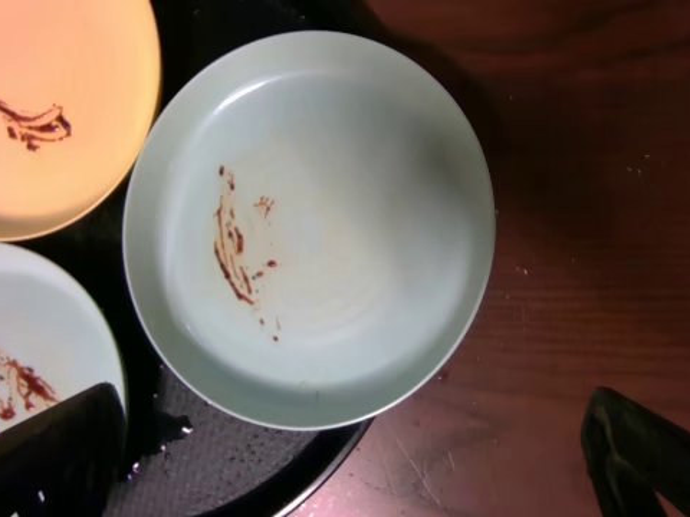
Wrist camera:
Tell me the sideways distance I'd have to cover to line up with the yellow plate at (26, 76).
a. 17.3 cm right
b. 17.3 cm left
b
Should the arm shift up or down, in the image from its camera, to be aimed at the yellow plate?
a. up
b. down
a
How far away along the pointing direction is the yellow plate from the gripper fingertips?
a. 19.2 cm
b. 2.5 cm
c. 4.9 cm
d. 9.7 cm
a
